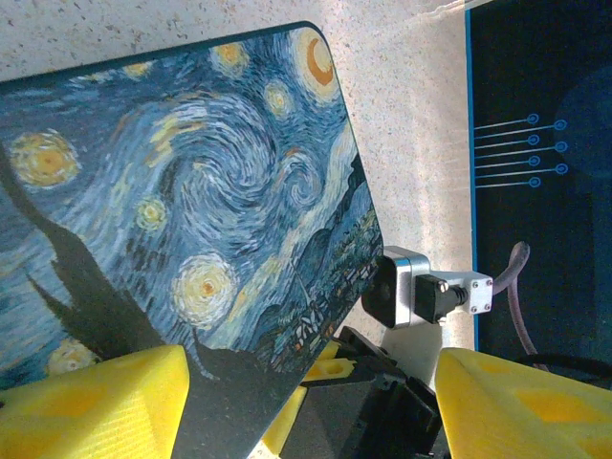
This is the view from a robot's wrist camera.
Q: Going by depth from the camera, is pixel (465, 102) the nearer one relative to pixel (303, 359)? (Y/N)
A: N
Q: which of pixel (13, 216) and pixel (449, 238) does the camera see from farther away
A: pixel (449, 238)
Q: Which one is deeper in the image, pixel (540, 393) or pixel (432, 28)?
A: pixel (432, 28)
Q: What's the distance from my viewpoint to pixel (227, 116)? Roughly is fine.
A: roughly 5 in
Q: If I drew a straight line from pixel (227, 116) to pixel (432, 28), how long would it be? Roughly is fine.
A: roughly 20 in
